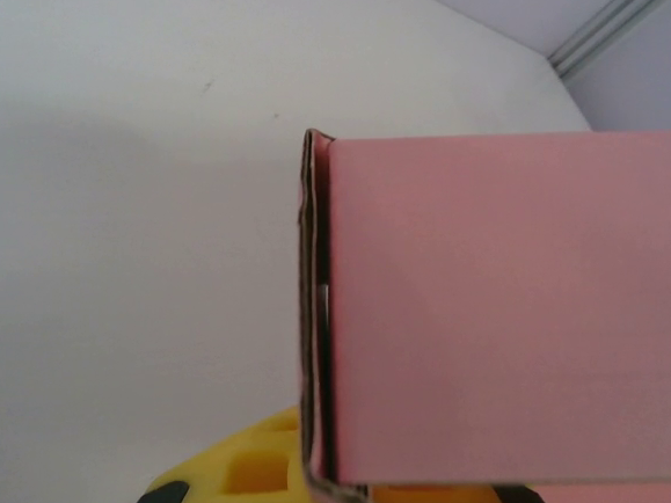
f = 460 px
Would you say the point at (44, 64) or the raised panel @ (513, 306) is farther from the camera? Answer: point at (44, 64)
Would you say the point at (187, 2) or the point at (615, 327) is farther from the camera? Answer: point at (187, 2)
Would you say the point at (72, 234) or the point at (439, 42) is farther from the camera? Answer: point at (439, 42)
Would you say the point at (59, 358) or the point at (269, 123) is farther from the camera? Answer: point at (269, 123)
